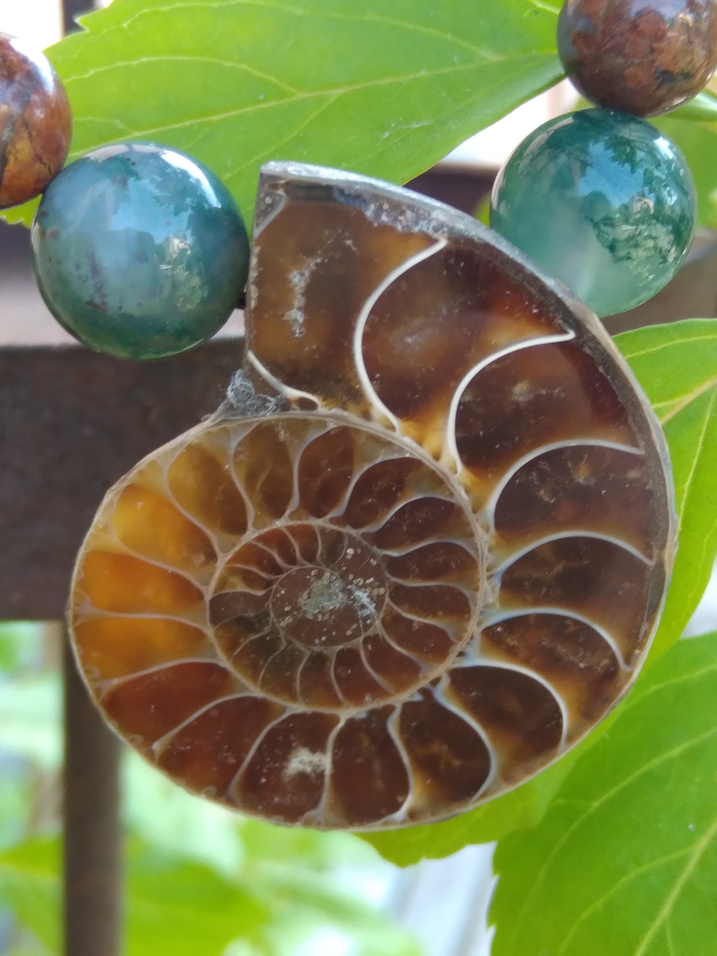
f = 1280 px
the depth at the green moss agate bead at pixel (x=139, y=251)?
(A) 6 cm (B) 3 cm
A
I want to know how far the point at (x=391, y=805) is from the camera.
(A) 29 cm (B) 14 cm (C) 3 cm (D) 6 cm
D
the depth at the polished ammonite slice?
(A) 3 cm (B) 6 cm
B
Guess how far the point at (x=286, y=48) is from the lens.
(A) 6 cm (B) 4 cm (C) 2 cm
A
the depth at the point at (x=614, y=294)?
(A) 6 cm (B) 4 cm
A
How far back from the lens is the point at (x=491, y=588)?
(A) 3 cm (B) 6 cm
B
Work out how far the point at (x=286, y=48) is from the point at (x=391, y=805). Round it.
4 cm
